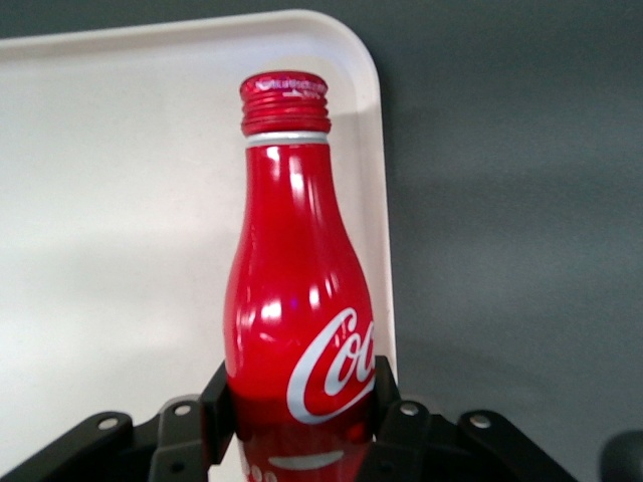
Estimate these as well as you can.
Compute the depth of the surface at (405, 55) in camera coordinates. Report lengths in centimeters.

18.3 centimeters

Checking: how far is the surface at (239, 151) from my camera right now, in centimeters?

18.7 centimeters

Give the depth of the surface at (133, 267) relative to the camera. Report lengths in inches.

7.7 inches

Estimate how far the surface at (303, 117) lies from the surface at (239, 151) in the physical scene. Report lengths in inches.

3.2 inches

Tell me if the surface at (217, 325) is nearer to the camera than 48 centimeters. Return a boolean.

True

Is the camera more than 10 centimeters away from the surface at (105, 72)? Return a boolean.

True

